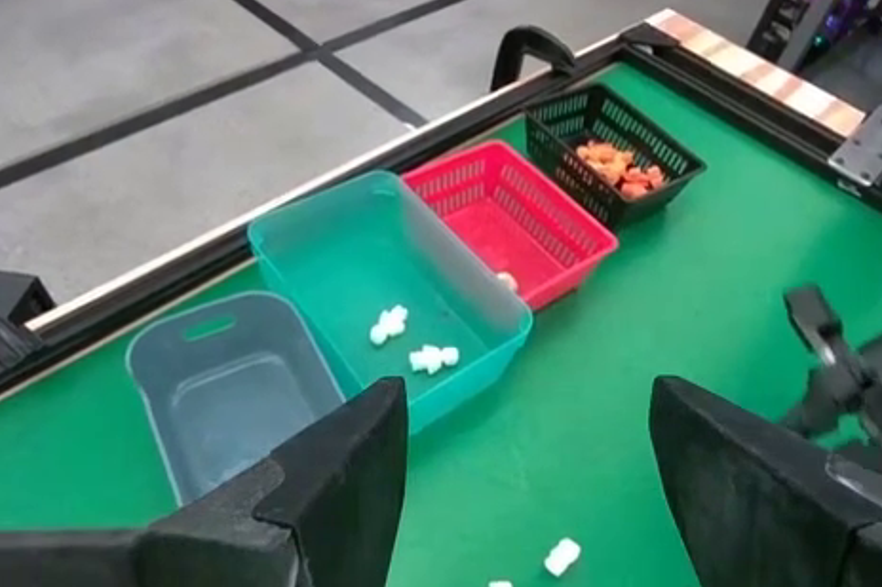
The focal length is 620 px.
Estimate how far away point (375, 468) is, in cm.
8.4
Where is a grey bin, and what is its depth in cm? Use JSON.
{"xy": [223, 394], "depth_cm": 41.8}
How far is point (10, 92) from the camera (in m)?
1.85
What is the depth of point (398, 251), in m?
0.52
